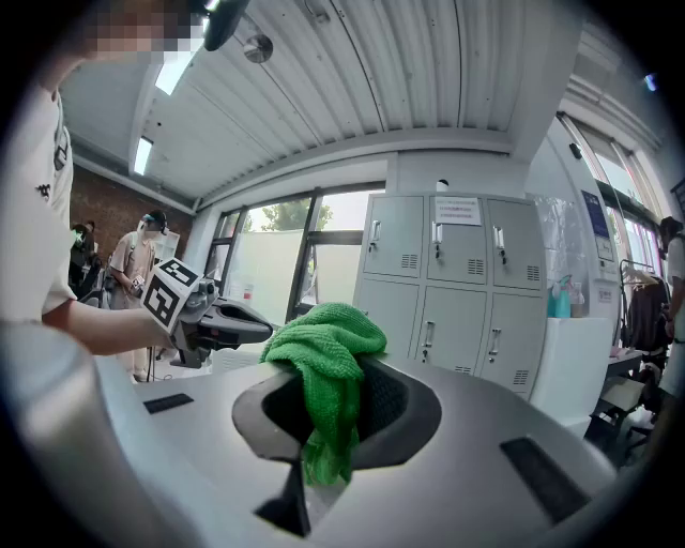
<question>Compute the norm of the vector from the spot at (424, 161) to the lockers at (455, 284). Report lengths in m. Just the number.</question>
<answer>1.22</answer>
<question>What is the depth value of the spot at (242, 216)? Report lengths in m. Just the number.</question>
<answer>2.68</answer>
<question>distance from camera to the spot at (263, 371)? Report lengths in m. Just the number.</question>
<answer>0.07</answer>
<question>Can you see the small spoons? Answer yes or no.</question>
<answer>no</answer>
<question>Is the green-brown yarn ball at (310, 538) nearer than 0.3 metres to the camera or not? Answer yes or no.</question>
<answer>no green-brown yarn ball visible</answer>
